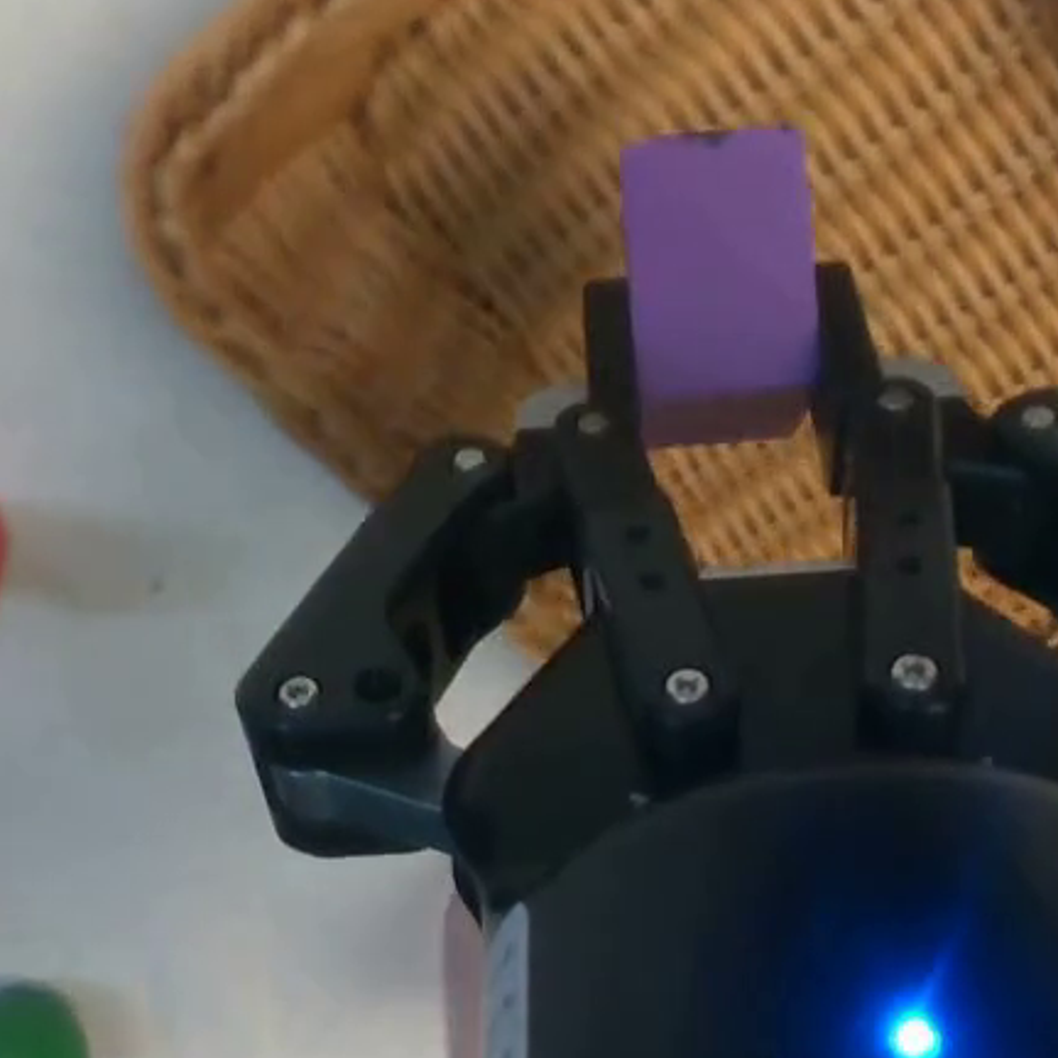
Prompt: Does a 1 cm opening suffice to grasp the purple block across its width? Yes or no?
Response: No

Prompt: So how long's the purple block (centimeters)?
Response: Maybe 4 cm.

